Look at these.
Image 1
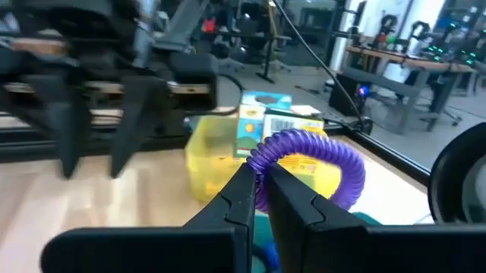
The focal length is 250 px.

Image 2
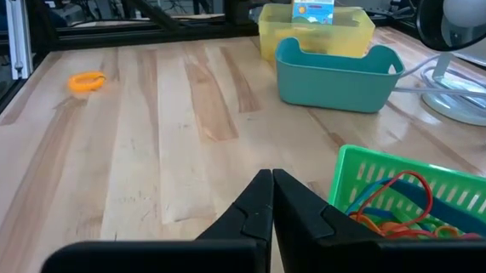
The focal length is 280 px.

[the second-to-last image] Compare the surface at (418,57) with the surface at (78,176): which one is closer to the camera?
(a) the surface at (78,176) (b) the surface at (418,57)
a
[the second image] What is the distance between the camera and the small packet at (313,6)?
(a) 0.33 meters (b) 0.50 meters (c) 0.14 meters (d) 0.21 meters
b
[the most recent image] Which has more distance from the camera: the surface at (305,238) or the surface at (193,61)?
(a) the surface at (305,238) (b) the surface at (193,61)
b
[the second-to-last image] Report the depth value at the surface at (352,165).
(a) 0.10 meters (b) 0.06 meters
a
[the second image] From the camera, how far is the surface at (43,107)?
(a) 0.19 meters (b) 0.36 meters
b
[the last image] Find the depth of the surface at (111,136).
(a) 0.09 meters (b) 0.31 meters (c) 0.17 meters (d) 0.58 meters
b
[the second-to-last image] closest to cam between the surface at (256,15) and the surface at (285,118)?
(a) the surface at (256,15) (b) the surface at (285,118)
b
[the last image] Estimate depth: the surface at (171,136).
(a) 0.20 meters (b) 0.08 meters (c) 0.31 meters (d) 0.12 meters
c
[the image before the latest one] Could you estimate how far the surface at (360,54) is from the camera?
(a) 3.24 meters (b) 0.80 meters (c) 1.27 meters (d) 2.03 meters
a
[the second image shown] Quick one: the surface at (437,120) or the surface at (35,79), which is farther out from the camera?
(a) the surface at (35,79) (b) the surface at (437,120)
a
